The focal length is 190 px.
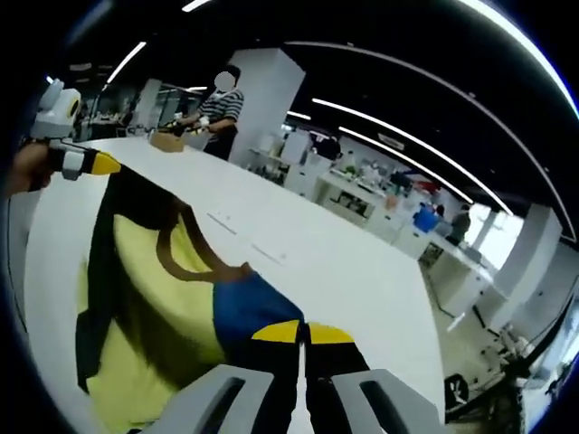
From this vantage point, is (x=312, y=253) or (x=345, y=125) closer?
(x=312, y=253)

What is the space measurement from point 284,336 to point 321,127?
20.359 ft

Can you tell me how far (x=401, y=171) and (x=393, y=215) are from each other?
161.27 inches

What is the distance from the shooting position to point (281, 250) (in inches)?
19.41

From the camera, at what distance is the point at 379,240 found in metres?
0.91

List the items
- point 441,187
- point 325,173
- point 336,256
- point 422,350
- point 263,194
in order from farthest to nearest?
1. point 441,187
2. point 325,173
3. point 263,194
4. point 336,256
5. point 422,350

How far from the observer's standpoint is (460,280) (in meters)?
1.85

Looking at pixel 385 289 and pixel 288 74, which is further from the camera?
pixel 288 74

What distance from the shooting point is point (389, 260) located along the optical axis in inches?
28.35

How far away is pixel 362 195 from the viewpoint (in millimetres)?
2291

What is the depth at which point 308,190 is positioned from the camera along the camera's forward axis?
2354 mm

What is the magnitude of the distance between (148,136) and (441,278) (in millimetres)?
3999

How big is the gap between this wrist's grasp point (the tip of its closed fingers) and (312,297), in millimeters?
264

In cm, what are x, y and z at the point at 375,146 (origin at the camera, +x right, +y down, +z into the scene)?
(243.0, -271.1, 526.3)

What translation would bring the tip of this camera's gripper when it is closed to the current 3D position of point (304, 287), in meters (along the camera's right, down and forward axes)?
(0.001, 0.064, 0.271)

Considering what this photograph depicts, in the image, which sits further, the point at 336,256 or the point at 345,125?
the point at 345,125

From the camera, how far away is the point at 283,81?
8.048ft

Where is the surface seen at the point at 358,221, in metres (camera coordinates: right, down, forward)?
(1.315, -0.241, 4.060)

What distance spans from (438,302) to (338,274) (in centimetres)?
264.4

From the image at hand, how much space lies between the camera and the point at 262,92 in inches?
90.74

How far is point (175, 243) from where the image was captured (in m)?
0.19

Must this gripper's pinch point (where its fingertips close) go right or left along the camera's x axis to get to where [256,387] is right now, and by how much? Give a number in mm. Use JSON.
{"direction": "left", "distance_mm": 26}

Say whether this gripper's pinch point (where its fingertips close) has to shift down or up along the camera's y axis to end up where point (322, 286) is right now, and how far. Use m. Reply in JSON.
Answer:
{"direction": "down", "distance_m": 0.069}

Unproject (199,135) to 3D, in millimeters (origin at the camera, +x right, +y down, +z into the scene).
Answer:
(-792, -777, 1246)

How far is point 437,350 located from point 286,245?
1.688 feet

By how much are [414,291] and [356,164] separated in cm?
575.4

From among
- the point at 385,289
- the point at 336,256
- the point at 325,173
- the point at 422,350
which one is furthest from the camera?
the point at 325,173
